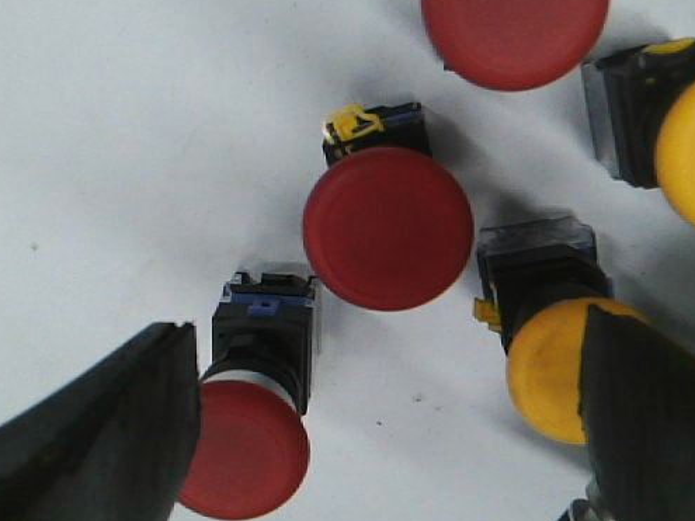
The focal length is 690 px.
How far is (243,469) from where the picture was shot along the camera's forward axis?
0.176 metres

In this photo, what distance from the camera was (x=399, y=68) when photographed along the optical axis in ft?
0.703

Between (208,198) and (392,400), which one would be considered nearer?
(208,198)

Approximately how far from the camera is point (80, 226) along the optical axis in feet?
0.783

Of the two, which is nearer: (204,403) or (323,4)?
(204,403)

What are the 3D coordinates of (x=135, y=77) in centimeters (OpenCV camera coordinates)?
(-6.7, -5.8, 22.0)

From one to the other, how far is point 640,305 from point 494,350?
0.174 ft

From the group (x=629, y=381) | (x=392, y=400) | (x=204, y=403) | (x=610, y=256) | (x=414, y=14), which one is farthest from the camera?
(x=392, y=400)

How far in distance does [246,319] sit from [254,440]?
0.148 ft

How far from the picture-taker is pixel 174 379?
10.8 cm

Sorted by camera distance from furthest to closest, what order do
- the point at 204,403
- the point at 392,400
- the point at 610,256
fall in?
the point at 392,400, the point at 610,256, the point at 204,403

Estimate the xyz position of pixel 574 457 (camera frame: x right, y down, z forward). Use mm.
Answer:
(85, 73, 260)

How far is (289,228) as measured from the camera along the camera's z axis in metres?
0.236

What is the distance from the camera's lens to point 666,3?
0.665ft

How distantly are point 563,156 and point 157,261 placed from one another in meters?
0.141

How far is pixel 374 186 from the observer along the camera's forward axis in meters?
0.151

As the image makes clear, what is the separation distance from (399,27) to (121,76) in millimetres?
89

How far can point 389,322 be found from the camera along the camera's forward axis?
0.246 meters

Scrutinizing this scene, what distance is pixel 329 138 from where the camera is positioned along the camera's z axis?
18.8 centimetres

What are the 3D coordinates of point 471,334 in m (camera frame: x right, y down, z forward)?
(0.044, 0.026, 0.246)

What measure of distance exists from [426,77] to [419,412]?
0.396 feet

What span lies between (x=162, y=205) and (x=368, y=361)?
0.295 ft

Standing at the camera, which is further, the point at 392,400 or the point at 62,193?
the point at 392,400
